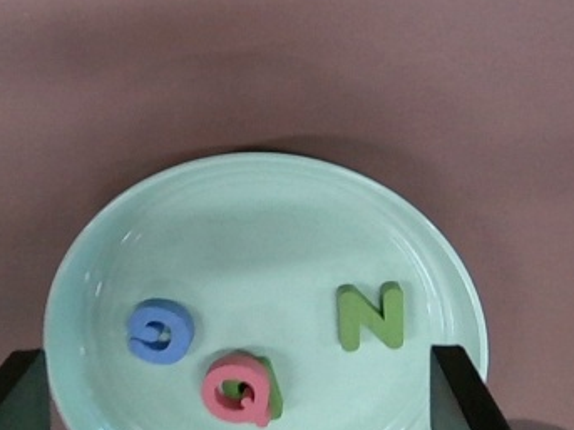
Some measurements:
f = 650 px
1. tcp to the green plate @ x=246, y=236 along the approach axis, how far
0.133 m
